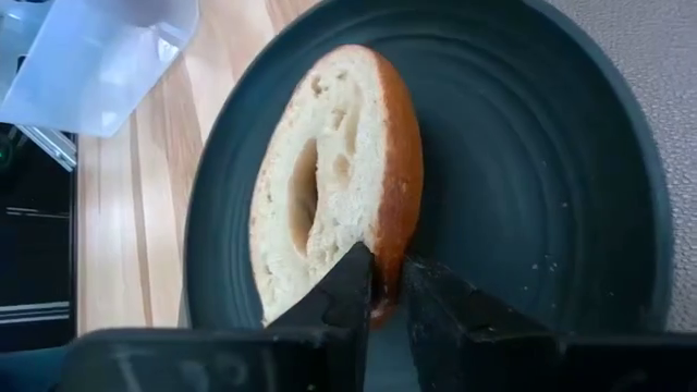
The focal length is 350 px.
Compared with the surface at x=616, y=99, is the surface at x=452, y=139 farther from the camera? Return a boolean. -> True
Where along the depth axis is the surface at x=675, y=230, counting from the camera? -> It's about 9.7 centimeters away.
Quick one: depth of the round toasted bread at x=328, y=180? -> Roughly 11.7 centimeters.
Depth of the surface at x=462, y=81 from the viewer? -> Around 12.9 centimeters.
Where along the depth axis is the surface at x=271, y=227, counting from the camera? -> That's 14.4 centimeters.
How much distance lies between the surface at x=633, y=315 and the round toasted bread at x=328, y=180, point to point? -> 8.8 centimeters or so.
